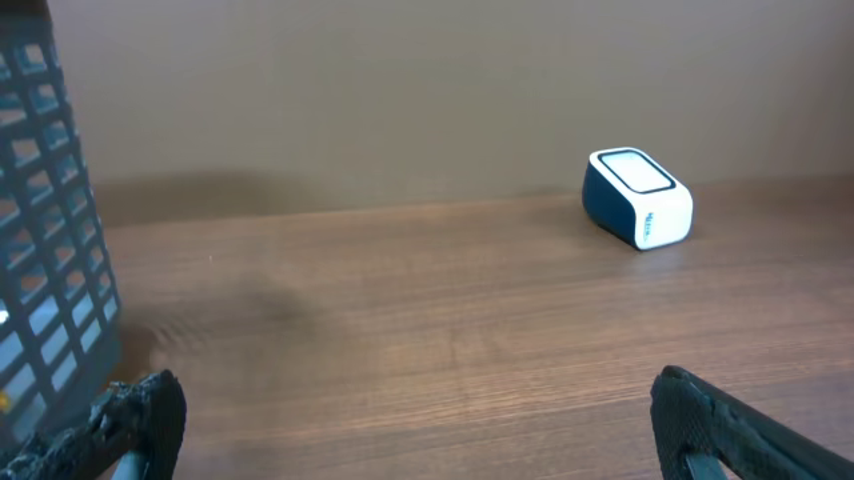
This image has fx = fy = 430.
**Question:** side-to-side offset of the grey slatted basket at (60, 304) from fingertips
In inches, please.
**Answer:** 9.7 in left

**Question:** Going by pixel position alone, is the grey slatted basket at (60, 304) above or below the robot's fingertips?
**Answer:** above

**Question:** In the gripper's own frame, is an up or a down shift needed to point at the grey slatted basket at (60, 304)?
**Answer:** down

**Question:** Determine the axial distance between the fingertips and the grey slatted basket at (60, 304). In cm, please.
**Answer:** ~16.8 cm

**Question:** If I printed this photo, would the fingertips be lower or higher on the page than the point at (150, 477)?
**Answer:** higher

